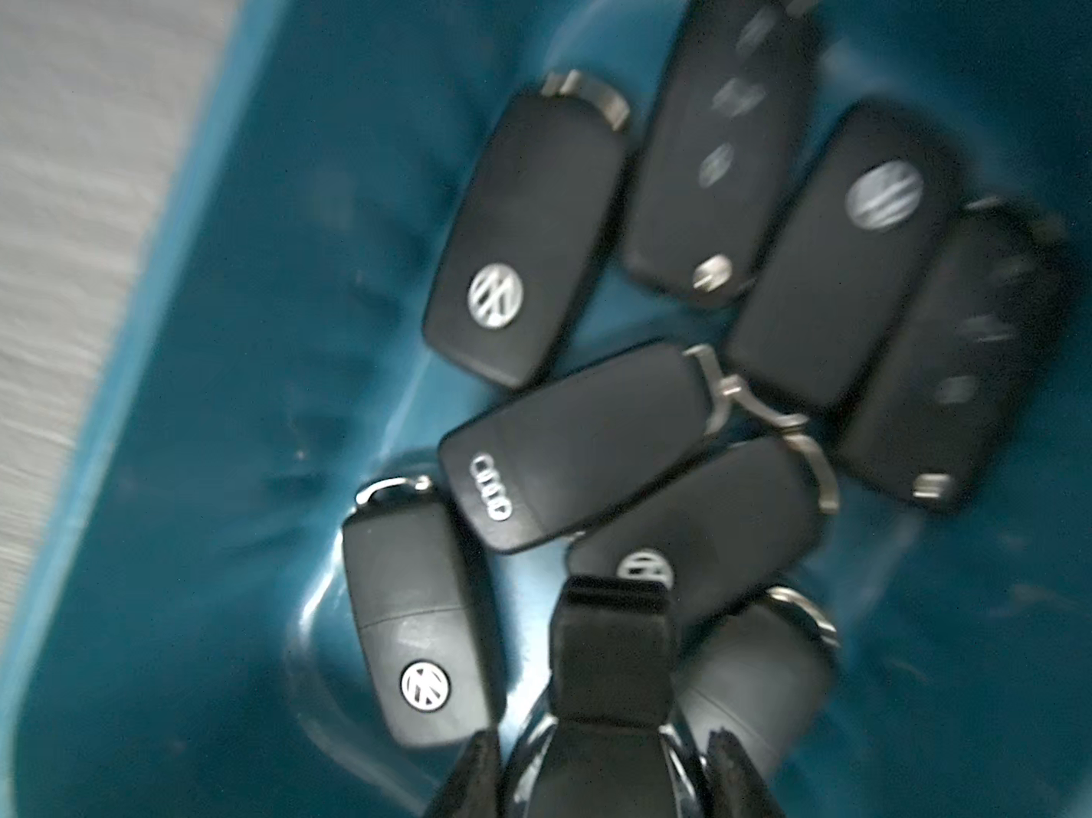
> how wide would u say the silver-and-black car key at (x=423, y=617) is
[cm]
around 3.1 centimeters
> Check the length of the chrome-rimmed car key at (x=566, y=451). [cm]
around 6.3 centimeters
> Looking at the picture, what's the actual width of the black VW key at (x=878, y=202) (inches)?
around 1.2 inches
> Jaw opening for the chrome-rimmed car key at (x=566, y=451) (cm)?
around 3.0 centimeters
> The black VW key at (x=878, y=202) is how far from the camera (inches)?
around 4.2 inches
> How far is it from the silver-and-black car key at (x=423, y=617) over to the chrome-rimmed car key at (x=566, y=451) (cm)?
around 5.2 centimeters
